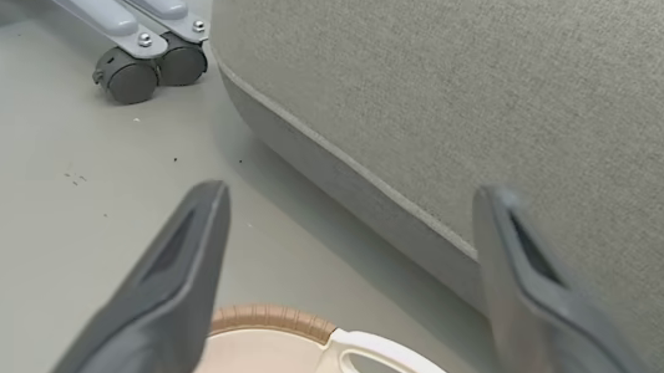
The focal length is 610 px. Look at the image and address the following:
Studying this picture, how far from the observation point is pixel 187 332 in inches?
3.42

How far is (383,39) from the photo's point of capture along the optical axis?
0.396m

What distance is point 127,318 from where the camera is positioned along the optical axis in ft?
0.259

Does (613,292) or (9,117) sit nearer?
(613,292)

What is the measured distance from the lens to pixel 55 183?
0.542 meters

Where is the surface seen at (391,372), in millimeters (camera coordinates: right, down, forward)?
(47, 144, 475)

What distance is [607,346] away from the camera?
7.5cm

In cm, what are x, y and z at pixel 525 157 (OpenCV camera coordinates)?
(11.5, -1.8, 36.1)

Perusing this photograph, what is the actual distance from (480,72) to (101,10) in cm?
43.9

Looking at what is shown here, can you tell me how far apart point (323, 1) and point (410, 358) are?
250 millimetres

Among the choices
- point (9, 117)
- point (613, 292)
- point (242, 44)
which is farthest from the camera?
point (9, 117)

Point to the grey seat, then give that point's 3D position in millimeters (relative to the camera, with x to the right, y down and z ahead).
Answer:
(657, 116), at (167, -36, 310)

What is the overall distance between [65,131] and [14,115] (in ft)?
0.182

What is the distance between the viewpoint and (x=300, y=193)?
1.952ft

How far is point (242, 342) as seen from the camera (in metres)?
0.314

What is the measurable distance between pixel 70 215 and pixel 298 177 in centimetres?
21.4

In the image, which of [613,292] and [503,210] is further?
[613,292]

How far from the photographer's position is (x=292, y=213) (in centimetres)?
57.6
